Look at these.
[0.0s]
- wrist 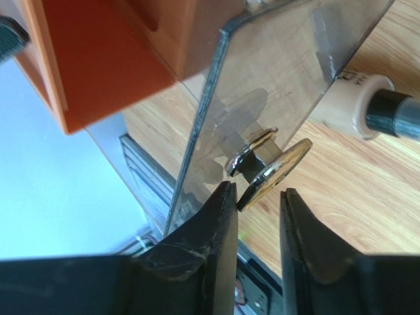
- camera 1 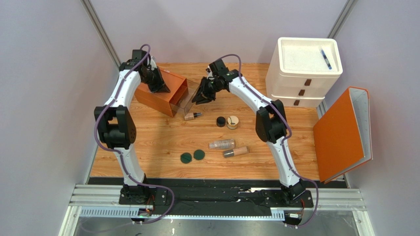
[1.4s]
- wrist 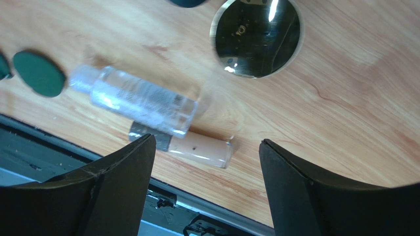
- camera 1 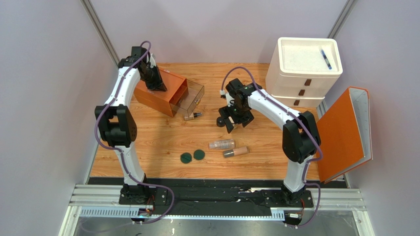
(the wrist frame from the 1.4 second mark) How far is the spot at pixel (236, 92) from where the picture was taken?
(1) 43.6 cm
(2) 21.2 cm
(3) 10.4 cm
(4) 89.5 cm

(2)

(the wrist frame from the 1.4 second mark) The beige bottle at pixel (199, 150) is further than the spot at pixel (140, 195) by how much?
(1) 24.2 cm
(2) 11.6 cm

(2)

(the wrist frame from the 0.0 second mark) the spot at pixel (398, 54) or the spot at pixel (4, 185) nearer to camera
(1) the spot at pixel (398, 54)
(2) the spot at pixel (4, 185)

(1)

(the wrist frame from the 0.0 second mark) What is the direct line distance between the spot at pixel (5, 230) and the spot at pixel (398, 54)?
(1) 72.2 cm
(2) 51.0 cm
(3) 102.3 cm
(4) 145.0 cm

(1)

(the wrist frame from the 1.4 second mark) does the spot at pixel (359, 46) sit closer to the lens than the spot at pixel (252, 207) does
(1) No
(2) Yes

(2)

